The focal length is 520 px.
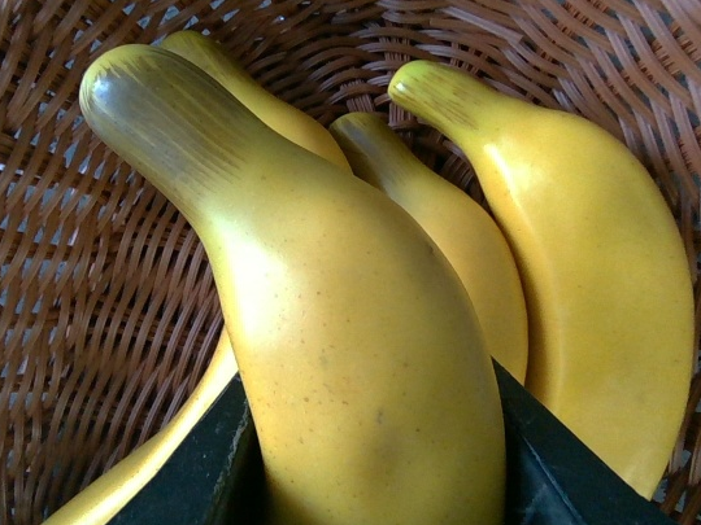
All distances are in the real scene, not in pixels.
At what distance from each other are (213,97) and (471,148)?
9.1 cm

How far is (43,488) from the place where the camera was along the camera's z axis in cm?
17.9

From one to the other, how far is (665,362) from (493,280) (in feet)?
0.154

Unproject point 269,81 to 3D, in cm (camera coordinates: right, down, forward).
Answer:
(-2.8, -6.2, 17.3)

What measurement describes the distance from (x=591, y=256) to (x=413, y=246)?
8.1 cm

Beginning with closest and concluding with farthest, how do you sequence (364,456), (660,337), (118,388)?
(364,456) → (660,337) → (118,388)

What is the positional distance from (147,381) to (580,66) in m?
0.176

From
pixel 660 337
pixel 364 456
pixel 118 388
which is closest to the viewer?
pixel 364 456

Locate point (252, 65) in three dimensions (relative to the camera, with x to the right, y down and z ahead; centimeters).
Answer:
(-3.3, -6.5, 16.8)

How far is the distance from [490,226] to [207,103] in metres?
0.088

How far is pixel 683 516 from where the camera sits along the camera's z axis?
147 mm

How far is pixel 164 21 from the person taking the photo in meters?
0.148

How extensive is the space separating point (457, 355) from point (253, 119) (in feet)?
0.156

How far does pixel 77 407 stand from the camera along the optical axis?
18.0 centimetres

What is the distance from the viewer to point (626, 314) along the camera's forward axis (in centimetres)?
13.4

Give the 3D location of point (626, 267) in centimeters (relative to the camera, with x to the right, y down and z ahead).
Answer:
(7.1, 0.1, 13.5)

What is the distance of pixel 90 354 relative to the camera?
0.181m

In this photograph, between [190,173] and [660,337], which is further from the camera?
[660,337]

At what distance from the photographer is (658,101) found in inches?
5.46

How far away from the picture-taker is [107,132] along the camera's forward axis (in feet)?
0.270

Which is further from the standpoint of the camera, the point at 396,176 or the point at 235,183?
the point at 396,176

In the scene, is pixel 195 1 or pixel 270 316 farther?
pixel 195 1

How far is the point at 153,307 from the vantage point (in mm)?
183
